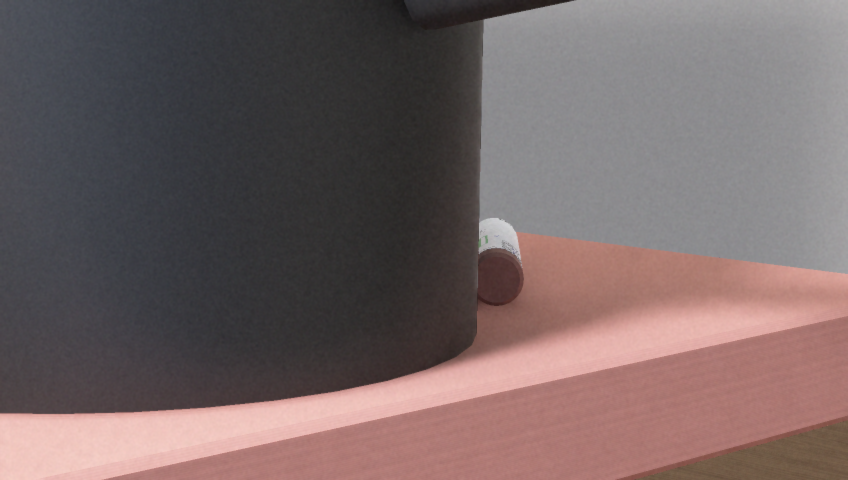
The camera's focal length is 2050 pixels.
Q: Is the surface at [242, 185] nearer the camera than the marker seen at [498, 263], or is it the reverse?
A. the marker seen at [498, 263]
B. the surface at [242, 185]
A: B
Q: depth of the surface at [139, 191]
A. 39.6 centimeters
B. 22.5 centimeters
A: A
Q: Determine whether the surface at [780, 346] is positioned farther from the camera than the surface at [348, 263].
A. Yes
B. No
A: A
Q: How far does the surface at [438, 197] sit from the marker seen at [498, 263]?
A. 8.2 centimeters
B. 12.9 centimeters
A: A
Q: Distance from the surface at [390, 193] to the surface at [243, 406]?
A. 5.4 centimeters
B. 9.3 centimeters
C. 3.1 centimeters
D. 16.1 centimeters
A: A
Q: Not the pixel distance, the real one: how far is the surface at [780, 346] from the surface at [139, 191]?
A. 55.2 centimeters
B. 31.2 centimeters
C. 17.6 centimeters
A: C
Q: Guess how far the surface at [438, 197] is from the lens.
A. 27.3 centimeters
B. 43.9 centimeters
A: B
